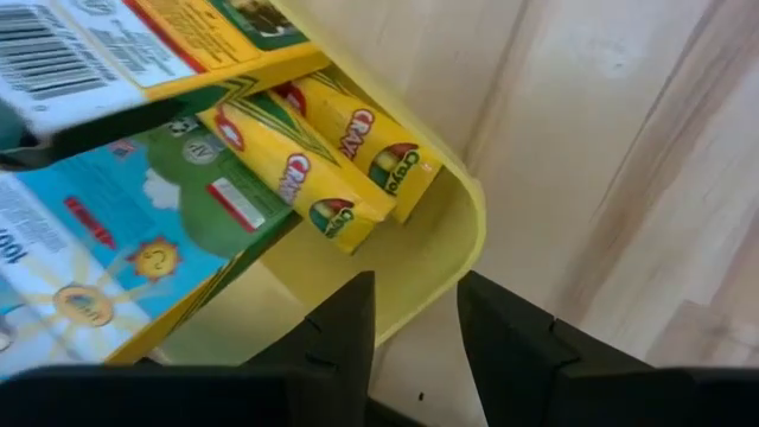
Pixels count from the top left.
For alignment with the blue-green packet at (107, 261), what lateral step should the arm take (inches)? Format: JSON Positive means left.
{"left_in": 3.8}
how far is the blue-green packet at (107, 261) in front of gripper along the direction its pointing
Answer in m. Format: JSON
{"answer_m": 0.012}
